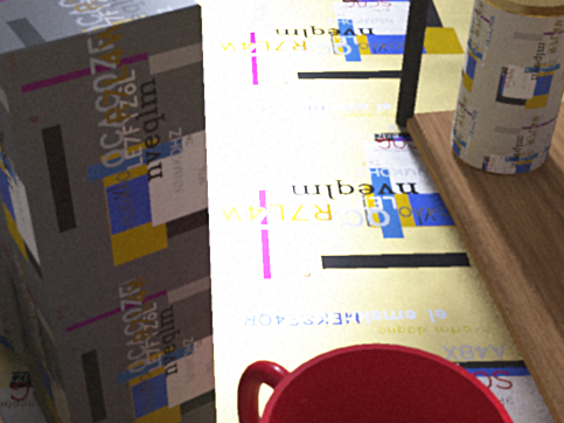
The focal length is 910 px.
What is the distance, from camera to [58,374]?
371 mm

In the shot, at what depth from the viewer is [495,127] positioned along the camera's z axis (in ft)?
1.929

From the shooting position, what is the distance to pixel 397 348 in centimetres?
34.8

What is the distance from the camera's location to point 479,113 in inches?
23.22

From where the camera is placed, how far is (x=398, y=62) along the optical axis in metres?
0.743

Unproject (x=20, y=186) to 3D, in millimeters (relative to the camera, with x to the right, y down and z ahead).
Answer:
(-90, -9, 312)

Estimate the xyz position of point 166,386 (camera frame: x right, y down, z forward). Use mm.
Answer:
(-52, 78, 405)

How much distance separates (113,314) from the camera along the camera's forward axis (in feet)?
1.190

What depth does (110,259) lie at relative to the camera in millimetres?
345

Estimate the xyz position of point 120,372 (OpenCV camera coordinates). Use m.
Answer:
(-0.068, 0.068, 0.384)

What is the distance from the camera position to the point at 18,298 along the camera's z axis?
1.317 ft

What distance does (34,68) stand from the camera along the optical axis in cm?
28.4
